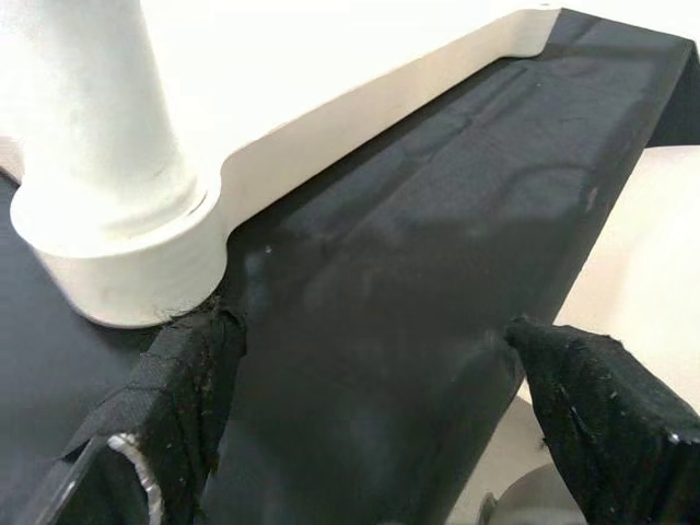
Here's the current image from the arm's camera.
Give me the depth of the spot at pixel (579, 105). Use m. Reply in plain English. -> Somewhere near 0.307 m.
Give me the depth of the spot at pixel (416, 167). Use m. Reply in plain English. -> Somewhere near 0.233 m.
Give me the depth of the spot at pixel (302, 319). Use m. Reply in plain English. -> Somewhere near 0.160 m.
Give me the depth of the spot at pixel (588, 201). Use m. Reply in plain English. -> Somewhere near 0.232 m.
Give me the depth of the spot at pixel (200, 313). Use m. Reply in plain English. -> Somewhere near 0.091 m.
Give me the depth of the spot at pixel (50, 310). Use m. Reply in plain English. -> Somewhere near 0.147 m.
